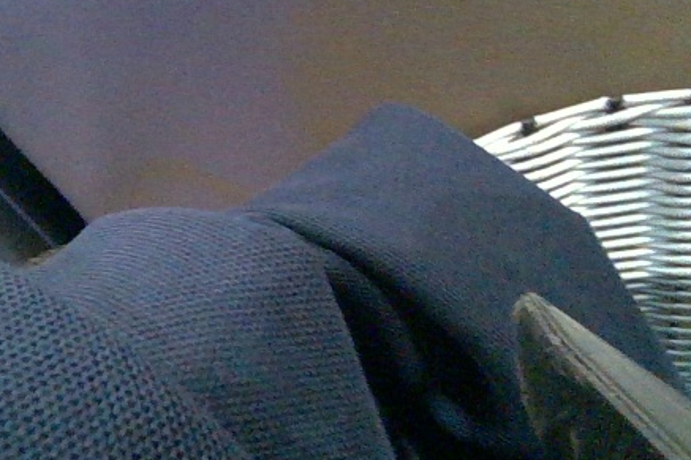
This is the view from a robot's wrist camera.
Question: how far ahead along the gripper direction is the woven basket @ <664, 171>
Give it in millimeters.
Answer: about 182 mm

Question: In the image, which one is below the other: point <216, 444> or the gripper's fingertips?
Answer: point <216, 444>

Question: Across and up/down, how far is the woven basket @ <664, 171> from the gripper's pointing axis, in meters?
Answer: right 0.182 m, down 0.083 m

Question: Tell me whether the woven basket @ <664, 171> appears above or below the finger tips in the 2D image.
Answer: above

